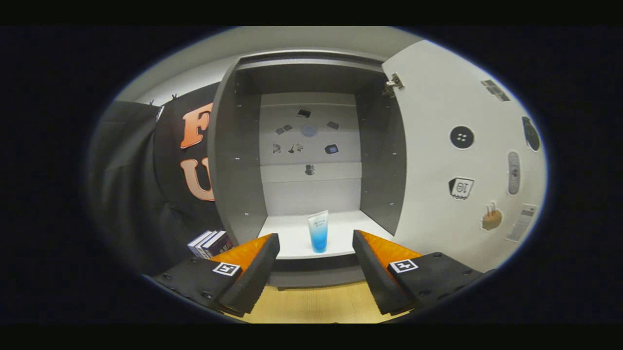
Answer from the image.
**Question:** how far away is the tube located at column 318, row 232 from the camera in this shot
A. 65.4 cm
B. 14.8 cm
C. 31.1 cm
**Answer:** C

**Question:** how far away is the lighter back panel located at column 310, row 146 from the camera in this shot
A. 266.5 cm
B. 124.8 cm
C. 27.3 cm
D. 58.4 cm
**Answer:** D

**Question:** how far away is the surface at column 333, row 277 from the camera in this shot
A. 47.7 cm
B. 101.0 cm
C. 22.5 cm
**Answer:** A

